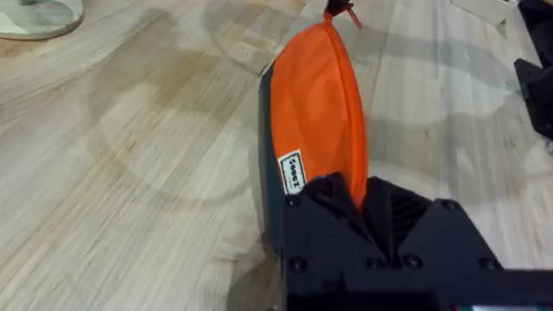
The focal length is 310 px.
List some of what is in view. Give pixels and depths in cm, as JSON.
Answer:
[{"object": "orange fabric", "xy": [315, 112], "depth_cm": 21.7}]

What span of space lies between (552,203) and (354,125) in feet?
1.095

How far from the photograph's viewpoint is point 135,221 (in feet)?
0.739

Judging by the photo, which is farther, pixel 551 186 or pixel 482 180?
pixel 551 186

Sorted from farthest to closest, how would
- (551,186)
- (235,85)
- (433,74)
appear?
(433,74) > (551,186) > (235,85)

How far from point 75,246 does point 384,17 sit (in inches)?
21.56

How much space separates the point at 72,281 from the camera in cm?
19.4

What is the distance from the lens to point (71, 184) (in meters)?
0.228

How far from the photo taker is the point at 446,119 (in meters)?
0.410

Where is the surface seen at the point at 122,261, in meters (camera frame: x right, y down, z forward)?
(-0.100, 0.068, 0.208)

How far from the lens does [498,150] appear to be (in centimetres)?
40.1

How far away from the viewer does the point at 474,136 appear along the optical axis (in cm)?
40.6

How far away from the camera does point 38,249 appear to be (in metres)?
0.199

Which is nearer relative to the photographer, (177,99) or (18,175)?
(18,175)

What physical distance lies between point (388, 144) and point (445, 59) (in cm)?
26.5

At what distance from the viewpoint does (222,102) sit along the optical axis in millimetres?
317

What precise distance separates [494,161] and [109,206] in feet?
1.382

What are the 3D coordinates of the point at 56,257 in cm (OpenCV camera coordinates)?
(-13.8, 6.2, 20.0)
